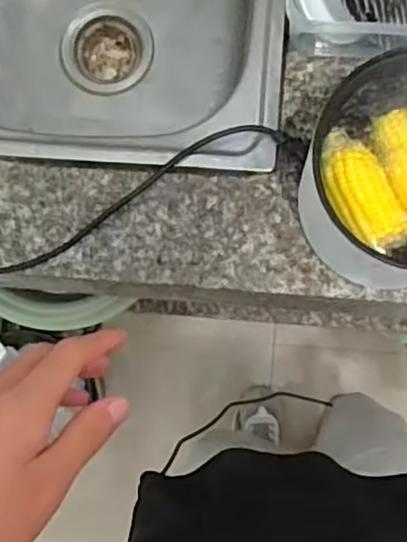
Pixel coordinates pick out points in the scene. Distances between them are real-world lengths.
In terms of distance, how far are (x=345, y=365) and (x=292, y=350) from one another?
4.60 inches

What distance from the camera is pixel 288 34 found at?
0.62 meters

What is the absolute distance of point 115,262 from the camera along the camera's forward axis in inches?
23.54

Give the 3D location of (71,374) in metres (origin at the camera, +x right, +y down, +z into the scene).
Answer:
(-0.064, 0.051, 0.305)

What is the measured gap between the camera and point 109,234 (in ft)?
1.97

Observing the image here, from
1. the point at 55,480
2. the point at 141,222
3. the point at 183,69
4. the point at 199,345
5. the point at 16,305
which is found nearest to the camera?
the point at 55,480

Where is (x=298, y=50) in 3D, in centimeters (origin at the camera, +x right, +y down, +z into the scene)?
(9.2, -21.1, 62.0)

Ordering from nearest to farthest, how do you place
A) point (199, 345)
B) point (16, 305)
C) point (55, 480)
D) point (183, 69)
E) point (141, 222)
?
1. point (55, 480)
2. point (141, 222)
3. point (183, 69)
4. point (16, 305)
5. point (199, 345)

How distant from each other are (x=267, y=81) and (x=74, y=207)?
221 mm

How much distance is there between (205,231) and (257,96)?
139mm

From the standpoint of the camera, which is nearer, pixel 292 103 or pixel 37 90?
pixel 292 103

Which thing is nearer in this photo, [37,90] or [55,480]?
[55,480]

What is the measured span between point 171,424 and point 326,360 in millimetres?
506

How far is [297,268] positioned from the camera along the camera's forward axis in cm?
58.9

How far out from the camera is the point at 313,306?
0.94 metres

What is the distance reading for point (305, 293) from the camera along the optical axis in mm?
586

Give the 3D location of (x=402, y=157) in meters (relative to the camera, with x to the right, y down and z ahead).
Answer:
(0.155, -0.088, 0.492)

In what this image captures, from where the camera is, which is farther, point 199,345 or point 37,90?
point 199,345

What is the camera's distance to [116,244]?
600mm

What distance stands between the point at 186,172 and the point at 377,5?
0.23 m

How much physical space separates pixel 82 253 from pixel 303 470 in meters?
0.28

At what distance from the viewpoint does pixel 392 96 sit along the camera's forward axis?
0.50 meters

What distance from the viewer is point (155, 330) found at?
5.189 ft
